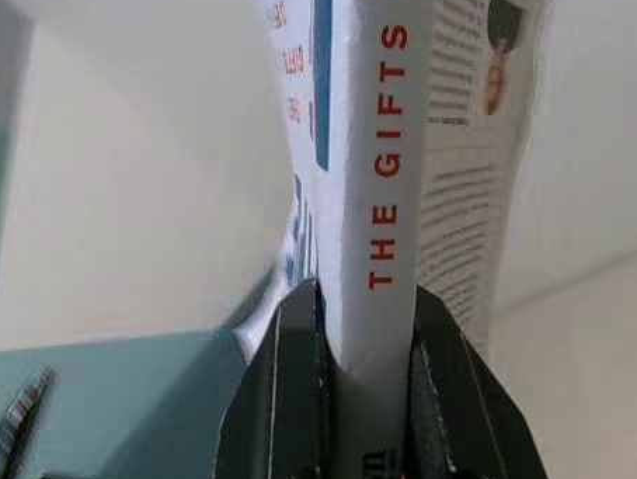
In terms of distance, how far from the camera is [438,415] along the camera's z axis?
71 mm

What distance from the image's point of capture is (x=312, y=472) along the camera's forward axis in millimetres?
65

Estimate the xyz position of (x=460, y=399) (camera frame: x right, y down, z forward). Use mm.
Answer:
(18, 20, 73)

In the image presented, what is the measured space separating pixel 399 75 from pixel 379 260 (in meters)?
0.023

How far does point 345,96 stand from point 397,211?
0.051 feet

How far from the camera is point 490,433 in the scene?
0.229ft

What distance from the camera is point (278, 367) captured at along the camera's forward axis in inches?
2.88

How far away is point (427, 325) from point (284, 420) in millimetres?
25

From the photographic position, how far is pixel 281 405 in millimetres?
69

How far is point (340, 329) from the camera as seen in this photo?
7.6cm

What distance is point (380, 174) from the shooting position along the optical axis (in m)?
0.069

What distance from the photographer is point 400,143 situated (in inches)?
2.69

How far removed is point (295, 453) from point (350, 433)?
16 mm

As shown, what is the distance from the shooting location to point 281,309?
8.1cm

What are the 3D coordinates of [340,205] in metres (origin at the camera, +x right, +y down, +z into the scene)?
(0.003, -0.004, 0.069)

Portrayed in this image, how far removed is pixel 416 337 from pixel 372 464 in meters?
0.019

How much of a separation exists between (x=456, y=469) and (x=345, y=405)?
1.8 cm

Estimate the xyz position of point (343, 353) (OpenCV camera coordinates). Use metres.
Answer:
(0.003, 0.015, 0.077)
